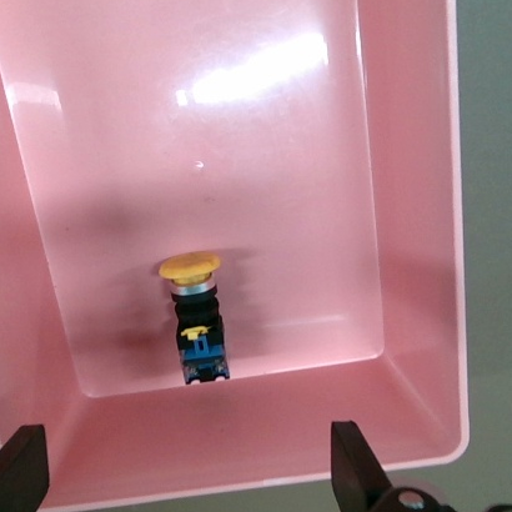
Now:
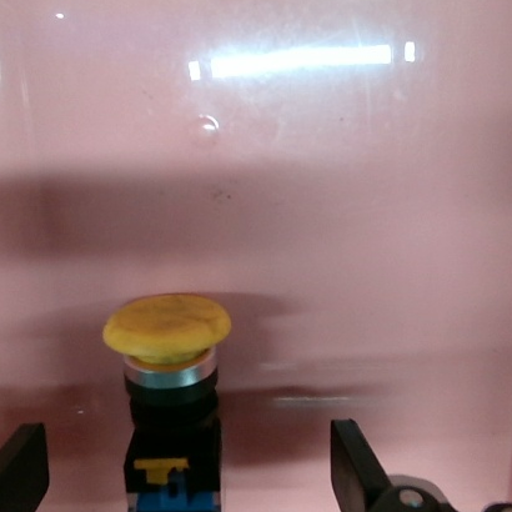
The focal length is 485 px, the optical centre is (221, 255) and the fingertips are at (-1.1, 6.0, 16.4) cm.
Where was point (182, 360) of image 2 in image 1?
[199, 279]
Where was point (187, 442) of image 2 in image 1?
[205, 321]
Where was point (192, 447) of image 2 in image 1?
[208, 323]
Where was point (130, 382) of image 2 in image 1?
[174, 295]
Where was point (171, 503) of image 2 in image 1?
[201, 353]
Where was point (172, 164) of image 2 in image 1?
[182, 186]
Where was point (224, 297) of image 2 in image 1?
[215, 251]
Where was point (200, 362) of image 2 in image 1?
[207, 281]
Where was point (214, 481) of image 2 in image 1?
[220, 340]
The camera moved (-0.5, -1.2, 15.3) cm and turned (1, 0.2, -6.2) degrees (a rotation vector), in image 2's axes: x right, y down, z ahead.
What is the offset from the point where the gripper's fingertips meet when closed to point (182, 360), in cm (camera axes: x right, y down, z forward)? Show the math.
In image 1: (199, 279)
Lens distortion: small
With the camera's turn undone = (199, 279) rotated by (-1, -0.2, 6.2) degrees = (194, 285)
Disparity in y = 285 − 360 = -75 px
Pixels from centre = 285 − 255 = 30 px
Depth = (focal length × move down − pixels from centre × move ahead) / disparity = (485 × (-1.2) − 30 × 15.3) / (-75) = (-582 − 459) / (-75) = -1041 / (-75) = 13.9 cm
Right of the camera = (x − centre x) × depth / focal length = (182 − 221) × 13.9 / 485 = -1.1 cm
Down from the camera = (y − centre y) × depth / focal length = (360 − 255) × 13.9 / 485 = 3.0 cm
Offset = (right, down, depth) − fingertips = (-1.1, 3.0, 13.9) − (-1.1, 6.0, 16.4) = (0.0, -3.0, -2.5) cm
Would closing now pinch that exact spot? no
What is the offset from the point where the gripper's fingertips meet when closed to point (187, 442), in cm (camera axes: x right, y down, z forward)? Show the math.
In image 1: (205, 321)
Lens distortion: small
With the camera's turn undone = (205, 321) rotated by (-1, -0.2, 6.2) degrees = (196, 327)
Disparity in y = 327 − 442 = -115 px
Pixels from centre = 327 − 255 = 72 px
Depth = (focal length × move down − pixels from centre × move ahead) / disparity = (485 × (-1.2) − 72 × 15.3) / (-115) = (-582 − 1101.6) / (-115) = -1683.6 / (-115) = 14.6 cm
Right of the camera = (x − centre x) × depth / focal length = (187 − 221) × 14.6 / 485 = -1.0 cm
Down from the camera = (y − centre y) × depth / focal length = (442 − 255) × 14.6 / 485 = 5.6 cm
Offset = (right, down, depth) − fingertips = (-1.0, 5.6, 14.6) − (-1.1, 6.0, 16.4) = (0.1, -0.4, -1.8) cm
Would closing now pinch that exact spot? yes
